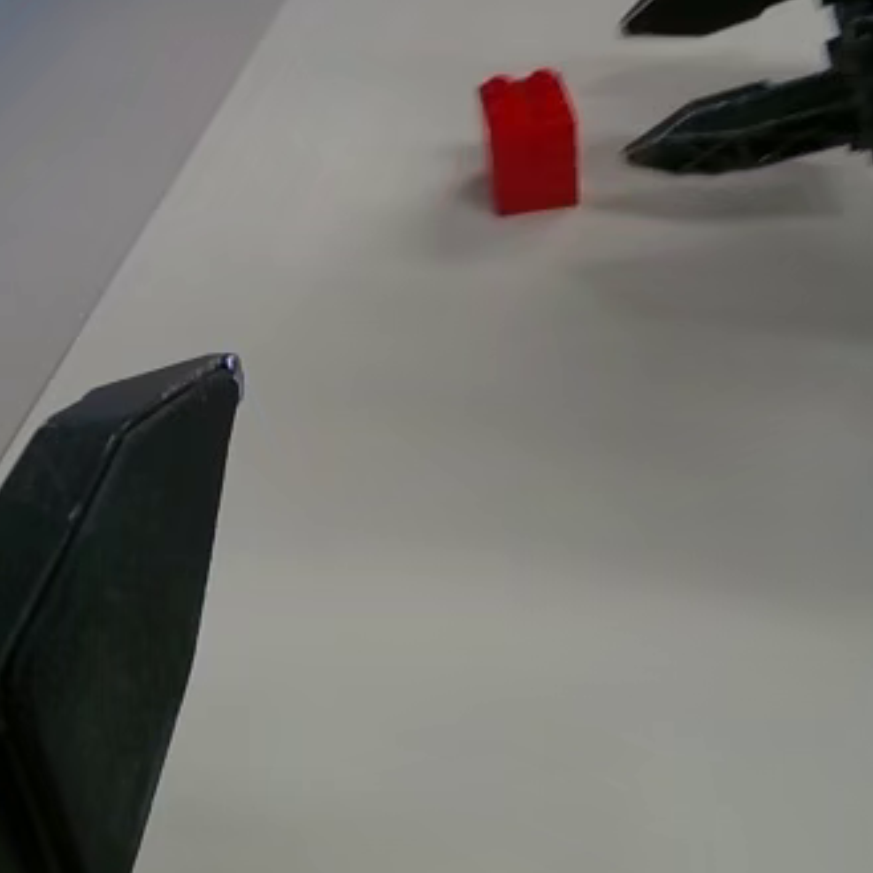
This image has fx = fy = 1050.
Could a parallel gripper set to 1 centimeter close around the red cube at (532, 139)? No.
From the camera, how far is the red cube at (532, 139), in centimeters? 34.7 centimeters.
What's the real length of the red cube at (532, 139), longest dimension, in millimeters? 47 millimeters.
